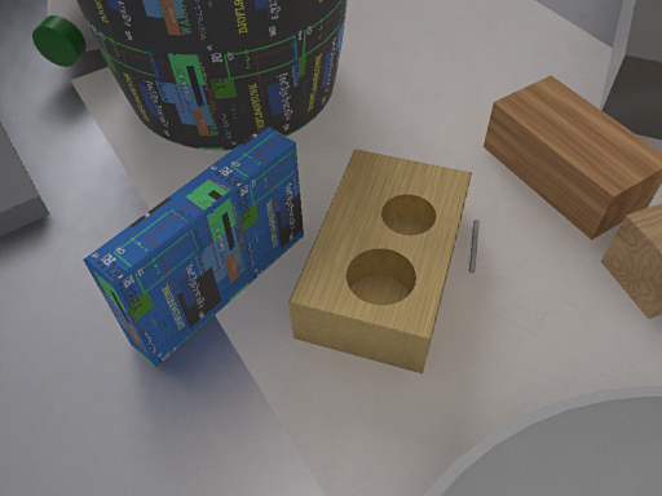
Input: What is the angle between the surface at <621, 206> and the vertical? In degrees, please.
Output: 0 degrees
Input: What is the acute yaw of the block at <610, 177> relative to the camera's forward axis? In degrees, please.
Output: 31 degrees
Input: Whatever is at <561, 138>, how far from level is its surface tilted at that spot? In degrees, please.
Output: 0 degrees
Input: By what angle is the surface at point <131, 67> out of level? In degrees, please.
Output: 84 degrees
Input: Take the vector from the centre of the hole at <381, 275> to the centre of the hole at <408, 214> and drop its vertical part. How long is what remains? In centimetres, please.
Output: 4.0 centimetres
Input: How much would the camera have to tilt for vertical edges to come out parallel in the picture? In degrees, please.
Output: 52 degrees
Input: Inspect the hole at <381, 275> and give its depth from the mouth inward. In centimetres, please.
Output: 2.2 centimetres
